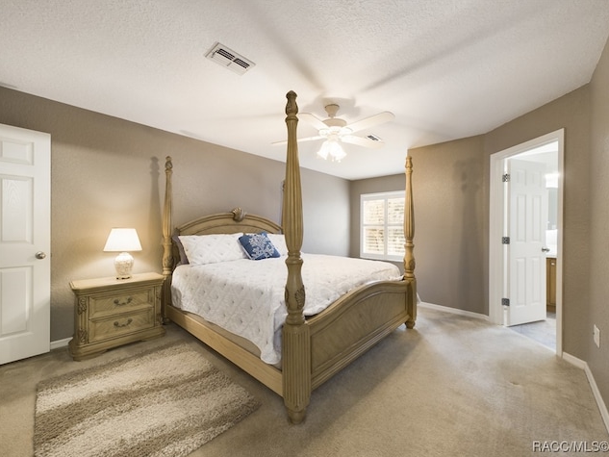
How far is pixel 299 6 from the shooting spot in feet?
4.57

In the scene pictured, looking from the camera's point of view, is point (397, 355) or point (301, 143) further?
point (301, 143)

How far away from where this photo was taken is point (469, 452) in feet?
4.49

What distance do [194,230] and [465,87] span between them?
3331 millimetres

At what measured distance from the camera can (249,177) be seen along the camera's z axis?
4172 millimetres

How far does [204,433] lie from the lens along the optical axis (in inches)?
58.7

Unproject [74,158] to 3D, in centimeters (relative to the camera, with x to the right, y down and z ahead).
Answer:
(-236, -72, 260)

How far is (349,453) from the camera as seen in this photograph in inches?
54.0

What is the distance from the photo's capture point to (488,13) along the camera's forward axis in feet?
4.71

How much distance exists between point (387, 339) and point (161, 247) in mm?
2947

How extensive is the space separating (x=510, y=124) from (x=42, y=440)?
4.82m

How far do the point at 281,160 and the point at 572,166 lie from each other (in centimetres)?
368

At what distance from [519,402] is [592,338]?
0.90 m

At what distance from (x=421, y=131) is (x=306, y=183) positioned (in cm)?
241

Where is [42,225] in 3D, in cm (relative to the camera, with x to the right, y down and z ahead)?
(-246, -3, 238)

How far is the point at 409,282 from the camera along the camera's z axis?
10.0ft

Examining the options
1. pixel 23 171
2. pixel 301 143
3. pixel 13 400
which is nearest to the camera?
pixel 13 400

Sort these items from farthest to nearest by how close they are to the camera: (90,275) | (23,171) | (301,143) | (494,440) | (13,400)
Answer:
(301,143) > (90,275) > (23,171) > (13,400) > (494,440)

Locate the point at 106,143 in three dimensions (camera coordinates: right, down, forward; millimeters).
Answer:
(-2185, -934, 2795)

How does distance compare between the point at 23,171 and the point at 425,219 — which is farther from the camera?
the point at 425,219

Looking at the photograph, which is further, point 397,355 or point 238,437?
point 397,355

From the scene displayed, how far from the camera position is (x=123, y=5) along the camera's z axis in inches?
56.2

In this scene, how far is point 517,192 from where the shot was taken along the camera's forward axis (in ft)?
10.4
